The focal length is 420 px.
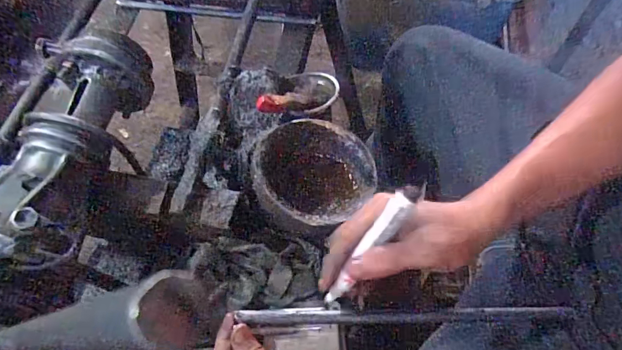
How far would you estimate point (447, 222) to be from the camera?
33.2 cm

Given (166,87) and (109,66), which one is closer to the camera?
(109,66)

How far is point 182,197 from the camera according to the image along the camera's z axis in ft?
1.295

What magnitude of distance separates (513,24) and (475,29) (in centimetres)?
10.8

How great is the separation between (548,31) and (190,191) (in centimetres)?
120.2

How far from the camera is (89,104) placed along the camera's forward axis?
40.9 centimetres

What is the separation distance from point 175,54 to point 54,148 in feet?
2.215

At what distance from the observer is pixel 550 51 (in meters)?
1.247

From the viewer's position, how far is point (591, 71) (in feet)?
2.985

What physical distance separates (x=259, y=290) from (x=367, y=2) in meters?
0.933

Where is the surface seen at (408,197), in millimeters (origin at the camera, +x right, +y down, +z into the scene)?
(72, 17, 312)

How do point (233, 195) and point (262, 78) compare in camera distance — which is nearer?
point (233, 195)

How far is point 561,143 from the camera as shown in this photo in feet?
1.177

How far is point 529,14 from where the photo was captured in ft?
3.790

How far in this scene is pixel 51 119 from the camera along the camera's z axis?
0.352m

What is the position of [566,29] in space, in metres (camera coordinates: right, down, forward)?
(0.727, -0.413, 1.194)

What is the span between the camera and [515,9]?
1.136m

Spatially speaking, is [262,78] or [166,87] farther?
[166,87]

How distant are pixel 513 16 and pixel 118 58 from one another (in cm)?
110.3

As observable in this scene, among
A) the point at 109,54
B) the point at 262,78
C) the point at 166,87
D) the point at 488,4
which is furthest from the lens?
the point at 166,87

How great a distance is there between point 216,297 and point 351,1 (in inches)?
36.79

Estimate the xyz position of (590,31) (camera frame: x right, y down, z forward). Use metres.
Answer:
(0.594, -0.306, 0.895)

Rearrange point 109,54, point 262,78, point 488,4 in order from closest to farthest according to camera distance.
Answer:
point 109,54, point 262,78, point 488,4
